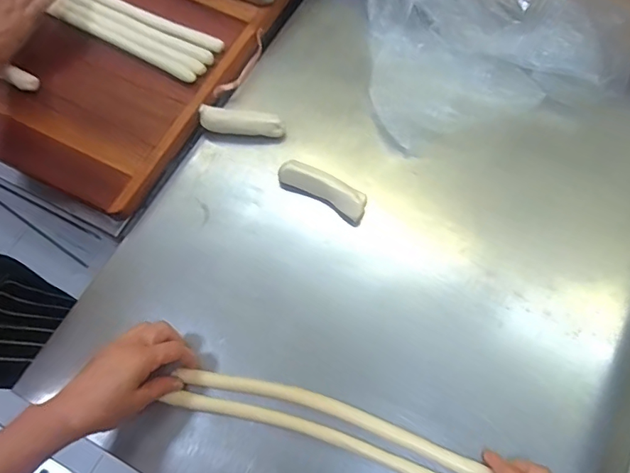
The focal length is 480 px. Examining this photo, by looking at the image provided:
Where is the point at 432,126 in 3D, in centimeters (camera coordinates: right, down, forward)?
(15.2, -14.3, 61.9)

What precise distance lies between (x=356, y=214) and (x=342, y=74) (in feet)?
0.69

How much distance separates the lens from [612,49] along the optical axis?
0.61 meters

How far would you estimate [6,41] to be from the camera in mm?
613

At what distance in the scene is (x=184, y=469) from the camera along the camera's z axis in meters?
0.47

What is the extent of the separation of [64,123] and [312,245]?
380mm

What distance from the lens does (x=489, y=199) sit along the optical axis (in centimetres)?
59.3

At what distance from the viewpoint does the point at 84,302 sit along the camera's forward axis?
548mm

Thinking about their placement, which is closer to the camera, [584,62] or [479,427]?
[479,427]

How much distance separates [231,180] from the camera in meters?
0.61

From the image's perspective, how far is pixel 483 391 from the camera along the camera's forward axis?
52.1 centimetres

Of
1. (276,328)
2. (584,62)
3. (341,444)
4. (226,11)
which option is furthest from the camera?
(226,11)

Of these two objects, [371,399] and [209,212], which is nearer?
[371,399]

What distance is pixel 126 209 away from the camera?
58.9 centimetres

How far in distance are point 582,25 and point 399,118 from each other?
0.825 ft

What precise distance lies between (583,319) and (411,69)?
0.38 metres

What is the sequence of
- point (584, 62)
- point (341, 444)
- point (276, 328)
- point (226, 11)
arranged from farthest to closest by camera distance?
point (226, 11)
point (584, 62)
point (276, 328)
point (341, 444)

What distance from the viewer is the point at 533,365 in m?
0.52

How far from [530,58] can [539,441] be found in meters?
0.47

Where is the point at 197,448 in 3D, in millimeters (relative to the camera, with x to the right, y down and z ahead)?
(-121, 218, 486)

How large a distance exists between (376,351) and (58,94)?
0.55 meters

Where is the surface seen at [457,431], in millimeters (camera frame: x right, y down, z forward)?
(154, 211, 510)

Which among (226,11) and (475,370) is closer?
(475,370)
